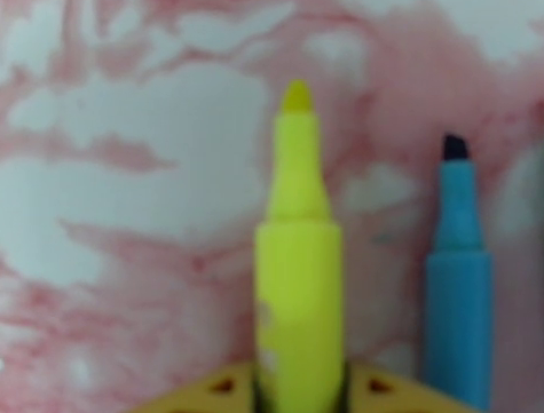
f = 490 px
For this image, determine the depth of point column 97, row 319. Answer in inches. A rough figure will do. 4 in
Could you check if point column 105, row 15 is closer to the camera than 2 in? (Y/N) N
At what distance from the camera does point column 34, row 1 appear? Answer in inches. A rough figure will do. 5 in
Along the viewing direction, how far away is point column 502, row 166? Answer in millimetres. 105 mm
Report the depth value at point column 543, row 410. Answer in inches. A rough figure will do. 4 in
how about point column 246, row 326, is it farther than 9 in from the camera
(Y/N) N
